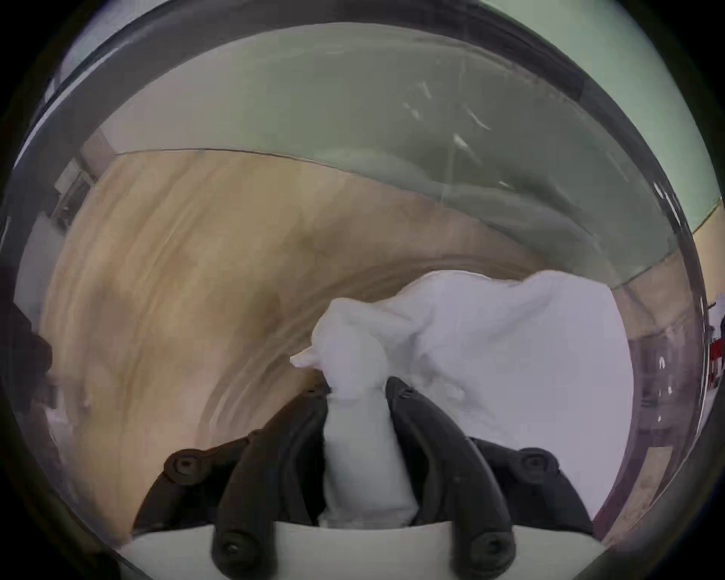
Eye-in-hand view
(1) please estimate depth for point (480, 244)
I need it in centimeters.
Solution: Maybe 16.2 cm.
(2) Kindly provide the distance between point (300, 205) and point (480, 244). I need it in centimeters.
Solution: I'd say 15.6 cm.
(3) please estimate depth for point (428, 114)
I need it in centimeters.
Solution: Close to 11.1 cm.
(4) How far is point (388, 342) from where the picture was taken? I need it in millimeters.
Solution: 112 mm or so.
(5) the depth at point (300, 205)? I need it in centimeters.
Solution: About 16.6 cm.
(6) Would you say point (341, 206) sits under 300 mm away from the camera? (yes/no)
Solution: Yes.
